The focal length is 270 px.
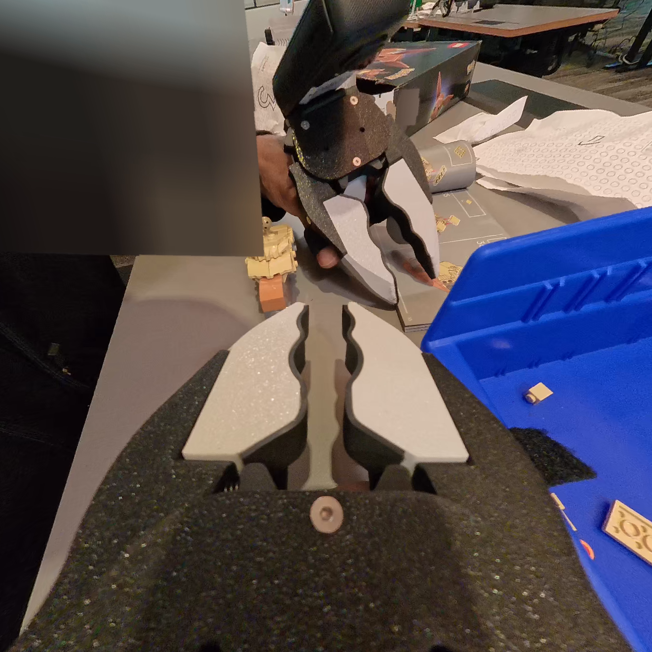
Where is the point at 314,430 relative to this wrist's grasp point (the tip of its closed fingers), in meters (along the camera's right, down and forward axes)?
(-0.007, 0.075, 0.027)

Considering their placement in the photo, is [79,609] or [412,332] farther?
[412,332]

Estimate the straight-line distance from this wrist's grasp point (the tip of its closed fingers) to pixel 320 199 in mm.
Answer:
96

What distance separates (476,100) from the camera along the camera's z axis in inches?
20.28

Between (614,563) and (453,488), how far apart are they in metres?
0.138

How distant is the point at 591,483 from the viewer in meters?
0.138

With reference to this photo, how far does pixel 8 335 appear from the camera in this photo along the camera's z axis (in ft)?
0.613

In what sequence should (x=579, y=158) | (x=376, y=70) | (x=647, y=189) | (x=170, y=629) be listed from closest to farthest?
(x=170, y=629) < (x=647, y=189) < (x=579, y=158) < (x=376, y=70)

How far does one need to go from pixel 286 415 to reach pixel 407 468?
0.032 m

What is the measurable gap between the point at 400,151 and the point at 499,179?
0.646 feet

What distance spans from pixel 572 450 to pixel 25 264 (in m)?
0.394

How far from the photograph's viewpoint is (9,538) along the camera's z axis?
156 mm

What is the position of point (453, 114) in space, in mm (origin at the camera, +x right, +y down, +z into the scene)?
(225, -374, 483)

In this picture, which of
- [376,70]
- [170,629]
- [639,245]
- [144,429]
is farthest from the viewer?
[376,70]

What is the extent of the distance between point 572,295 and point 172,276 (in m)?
0.319

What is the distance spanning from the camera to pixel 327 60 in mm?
130

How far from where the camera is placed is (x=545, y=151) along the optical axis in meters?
0.302

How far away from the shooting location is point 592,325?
156 millimetres

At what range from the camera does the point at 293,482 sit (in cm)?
15.5

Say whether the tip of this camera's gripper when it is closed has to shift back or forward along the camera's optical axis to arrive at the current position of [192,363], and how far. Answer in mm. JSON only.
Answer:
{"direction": "forward", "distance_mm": 68}

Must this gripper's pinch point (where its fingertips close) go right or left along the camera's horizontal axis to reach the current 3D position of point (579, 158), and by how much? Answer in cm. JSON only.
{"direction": "right", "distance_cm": 25.5}

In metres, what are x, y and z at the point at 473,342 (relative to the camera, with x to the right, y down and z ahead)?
(0.078, 0.009, 0.144)

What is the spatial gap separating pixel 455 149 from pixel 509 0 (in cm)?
450.5

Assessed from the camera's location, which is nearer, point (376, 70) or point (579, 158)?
point (579, 158)

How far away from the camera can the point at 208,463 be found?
0.062m

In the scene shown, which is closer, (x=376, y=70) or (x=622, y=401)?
(x=622, y=401)

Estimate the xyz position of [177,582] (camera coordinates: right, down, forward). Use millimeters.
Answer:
(-23, 39, 42)
